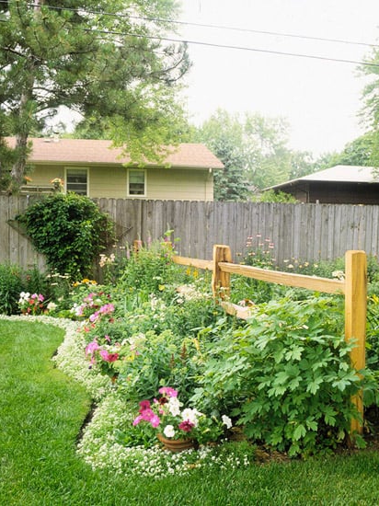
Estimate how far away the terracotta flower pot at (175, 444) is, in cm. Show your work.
Edges: (158, 440), (194, 445)
True size ~ 20.0 cm
Size in the image = sqrt((194 - 158)**2 + (445 - 440)**2) = 36 px
Focal length ~ 500 px
Depth = focal length * true size / size in the image = 500 * 20.0 / 36 = 277.8 cm
